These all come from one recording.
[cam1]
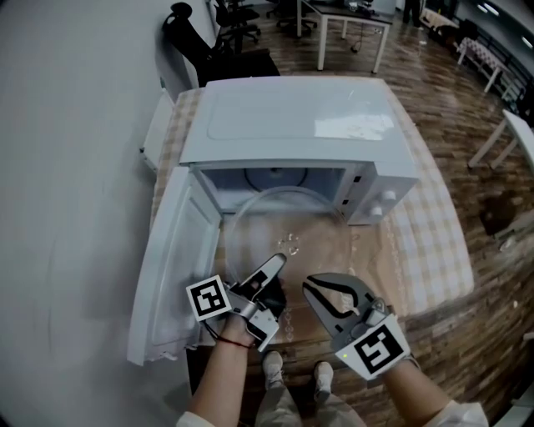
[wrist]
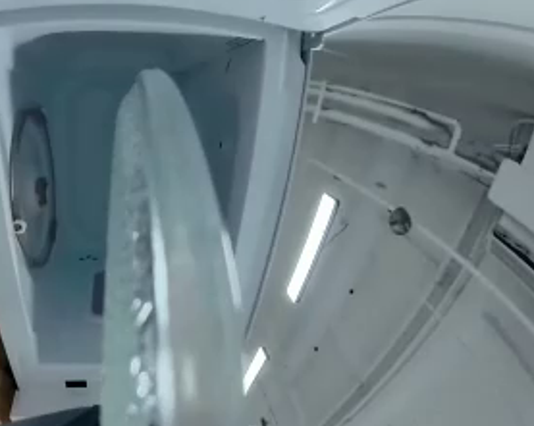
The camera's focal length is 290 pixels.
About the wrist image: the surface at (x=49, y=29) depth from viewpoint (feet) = 0.5
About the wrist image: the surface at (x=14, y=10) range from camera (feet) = 0.4
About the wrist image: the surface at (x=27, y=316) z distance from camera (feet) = 0.6
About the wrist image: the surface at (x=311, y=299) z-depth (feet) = 13.3
